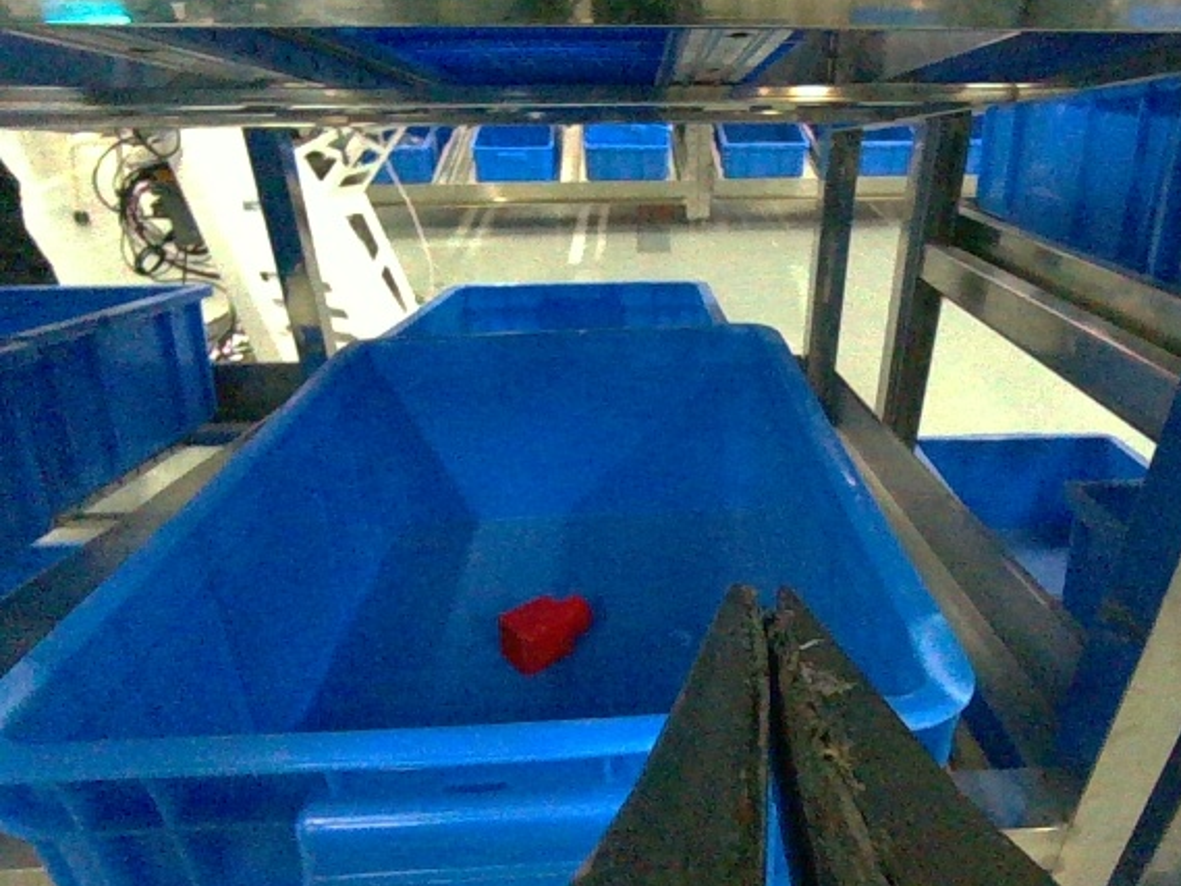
Prompt: What horizontal direction, left or right, takes the red block @ column 542, row 631 to the blue box @ column 895, row 629 in this picture?
Response: right

Prompt: Is the red block @ column 542, row 631 less wide than 8 cm? True or false?
Response: True

